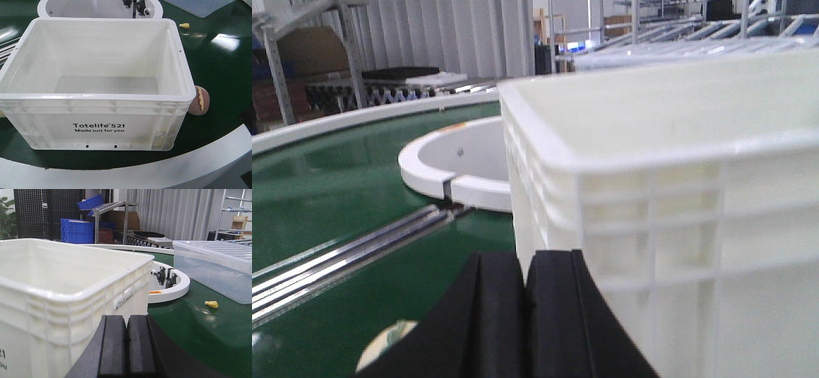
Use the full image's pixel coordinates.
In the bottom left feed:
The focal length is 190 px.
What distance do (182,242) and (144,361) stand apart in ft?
3.845

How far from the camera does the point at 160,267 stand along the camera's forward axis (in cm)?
117.8

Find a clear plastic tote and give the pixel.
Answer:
[214,268]

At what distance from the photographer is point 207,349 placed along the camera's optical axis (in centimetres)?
49.4

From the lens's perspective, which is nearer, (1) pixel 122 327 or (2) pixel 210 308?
(1) pixel 122 327

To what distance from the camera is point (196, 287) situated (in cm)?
93.8

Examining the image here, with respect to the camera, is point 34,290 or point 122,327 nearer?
point 122,327

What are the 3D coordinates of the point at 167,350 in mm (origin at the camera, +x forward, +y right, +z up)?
(86, 18, -32)

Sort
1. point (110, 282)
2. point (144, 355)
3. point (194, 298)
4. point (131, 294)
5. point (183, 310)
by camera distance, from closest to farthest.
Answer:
point (144, 355) < point (110, 282) < point (131, 294) < point (183, 310) < point (194, 298)

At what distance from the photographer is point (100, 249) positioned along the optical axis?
1.608ft

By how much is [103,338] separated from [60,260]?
48.7cm

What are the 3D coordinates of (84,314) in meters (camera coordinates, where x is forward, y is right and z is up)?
(0.218, -0.046, -0.042)

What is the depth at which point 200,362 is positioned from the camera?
0.078 m

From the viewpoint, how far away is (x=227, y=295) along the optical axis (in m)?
0.833

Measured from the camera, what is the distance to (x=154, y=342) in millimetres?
92

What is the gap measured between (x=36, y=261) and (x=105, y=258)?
23.5 centimetres

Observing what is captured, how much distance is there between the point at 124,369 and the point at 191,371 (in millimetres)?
25

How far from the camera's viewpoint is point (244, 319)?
2.131 feet
